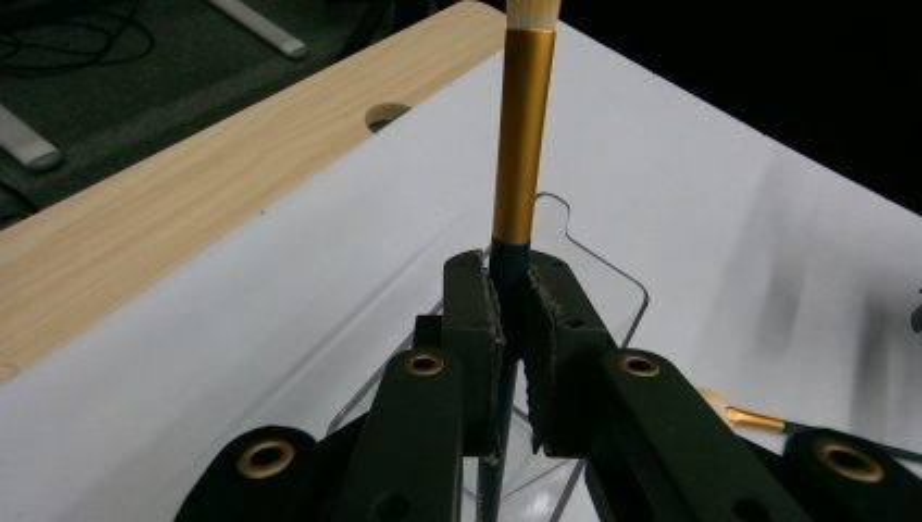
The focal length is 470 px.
Roughly how long would you say the gold ferrule at (x=529, y=44) is in cm? A rough figure will do. Spell it out.

Four centimetres.

The gold ferrule at (x=529, y=44) — depth in cm? A rough figure will do. Spell it out.

Eight centimetres.

